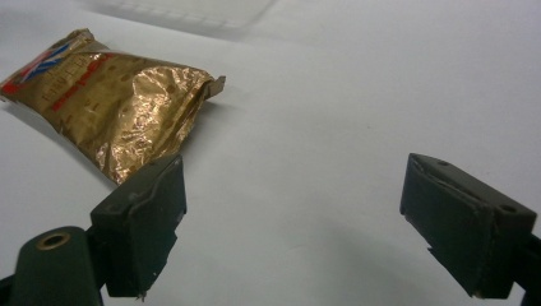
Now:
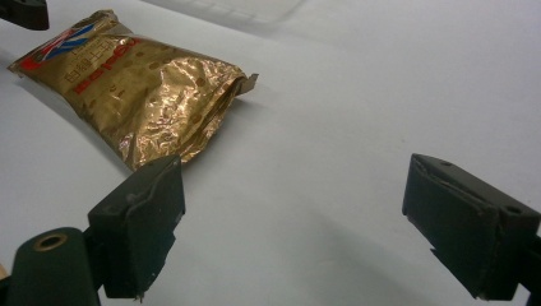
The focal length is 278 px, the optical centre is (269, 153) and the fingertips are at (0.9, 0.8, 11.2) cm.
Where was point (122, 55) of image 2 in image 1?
[96, 71]
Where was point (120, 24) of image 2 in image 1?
[95, 42]
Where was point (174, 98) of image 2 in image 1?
[146, 107]
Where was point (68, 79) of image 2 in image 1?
[45, 98]
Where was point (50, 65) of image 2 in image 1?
[28, 87]
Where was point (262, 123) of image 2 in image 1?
[235, 123]
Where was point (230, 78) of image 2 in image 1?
[198, 82]
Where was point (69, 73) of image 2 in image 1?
[46, 92]
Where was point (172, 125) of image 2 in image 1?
[146, 132]
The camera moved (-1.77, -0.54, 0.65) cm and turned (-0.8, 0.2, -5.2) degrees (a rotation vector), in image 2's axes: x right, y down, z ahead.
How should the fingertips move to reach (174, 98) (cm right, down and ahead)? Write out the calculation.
In image 1: (146, 107)
Lens distortion: small
With the camera's turn undone = (146, 107) rotated by (0.8, -0.2, 5.2) degrees = (149, 92)
Disparity in x = 149 - 174 = -25 px
Pixels from centre = 149 - 269 = -120 px
Depth = (focal length * move right - pixels from centre * move ahead) / disparity = (278 * (-1.77) - (-120) * 0.65) / (-25) = (-492.06 - (-78)) / (-25) = -414.06 / (-25) = 16.6 cm
Right of the camera = (x - centre x) * depth / focal length = (174 - 269) * 16.6 / 278 = -5.7 cm
Down from the camera = (y - centre y) * depth / focal length = (98 - 153) * 16.6 / 278 = -3.3 cm
From the fingertips = (right, down, depth) - fingertips = (-5.7, -3.3, 16.6) - (0.9, 0.8, 11.2) = (-6.6, -4.1, 5.4) cm
Between the fingers? no
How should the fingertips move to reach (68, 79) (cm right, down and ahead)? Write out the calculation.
In image 1: (45, 98)
Lens distortion: small
With the camera's turn undone = (45, 98) rotated by (0.8, -0.2, 5.2) degrees = (49, 74)
Disparity in x = 49 - 68 = -19 px
Pixels from centre = 49 - 269 = -220 px
Depth = (focal length * move right - pixels from centre * move ahead) / disparity = (278 * (-1.77) - (-220) * 0.65) / (-19) = (-492.06 - (-143)) / (-19) = -349.06 / (-19) = 18.4 cm
Right of the camera: about -13.5 cm
Down from the camera: about -5.0 cm
From the fingertips = (right, down, depth) - fingertips = (-13.5, -5.0, 18.4) - (0.9, 0.8, 11.2) = (-14.4, -5.8, 7.2) cm
Between the fingers? no
